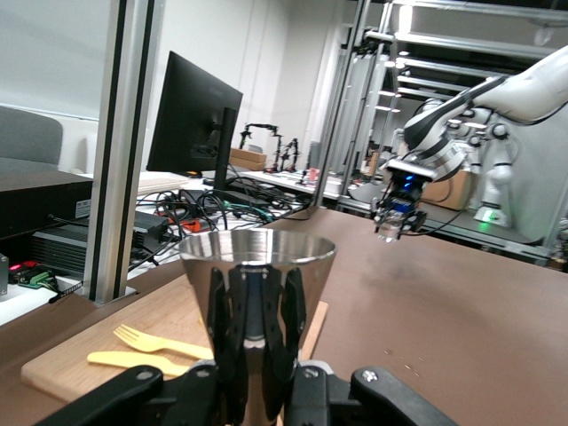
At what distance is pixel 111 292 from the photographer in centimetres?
45.4

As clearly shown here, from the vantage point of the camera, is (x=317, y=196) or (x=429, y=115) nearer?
(x=429, y=115)

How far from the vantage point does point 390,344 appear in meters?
0.523

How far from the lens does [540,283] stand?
3.558 feet

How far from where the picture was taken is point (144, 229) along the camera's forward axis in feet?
2.083

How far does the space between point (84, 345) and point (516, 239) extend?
225.0 centimetres

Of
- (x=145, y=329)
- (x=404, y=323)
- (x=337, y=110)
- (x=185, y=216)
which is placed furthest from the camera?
(x=337, y=110)

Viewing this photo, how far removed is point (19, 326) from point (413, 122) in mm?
799

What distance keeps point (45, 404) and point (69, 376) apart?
2.5 cm

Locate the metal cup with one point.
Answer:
(256,294)

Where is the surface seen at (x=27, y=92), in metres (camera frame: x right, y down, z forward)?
(-1.564, -0.745, 2.047)

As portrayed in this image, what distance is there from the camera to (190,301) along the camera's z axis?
48.5 cm

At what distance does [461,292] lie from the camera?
2.748ft

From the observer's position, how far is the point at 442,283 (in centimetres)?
86.8

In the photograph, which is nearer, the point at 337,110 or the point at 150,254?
the point at 150,254

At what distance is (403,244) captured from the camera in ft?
3.957

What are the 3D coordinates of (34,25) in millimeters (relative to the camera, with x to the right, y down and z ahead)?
(-1491, -1128, 2013)

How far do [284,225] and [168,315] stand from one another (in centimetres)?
70.1
